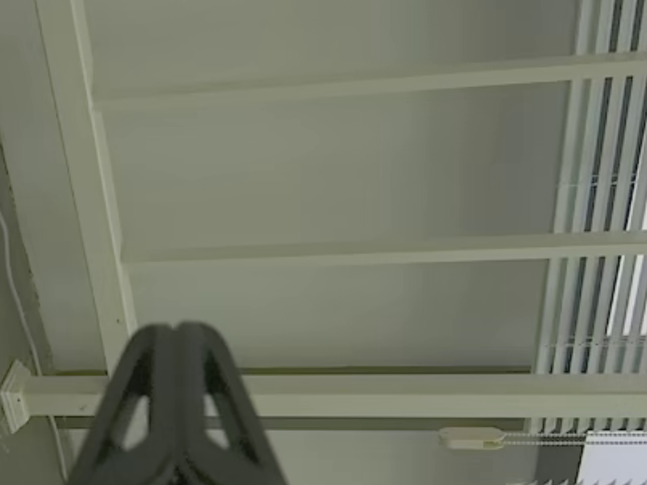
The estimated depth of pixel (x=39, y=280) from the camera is 108.5 centimetres.
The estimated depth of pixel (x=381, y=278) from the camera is 109.8 centimetres.
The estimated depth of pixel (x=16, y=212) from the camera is 102.8 centimetres.
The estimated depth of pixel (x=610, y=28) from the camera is 86.1 centimetres.
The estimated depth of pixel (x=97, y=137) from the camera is 78.5 centimetres.
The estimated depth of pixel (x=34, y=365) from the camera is 104.0 centimetres.
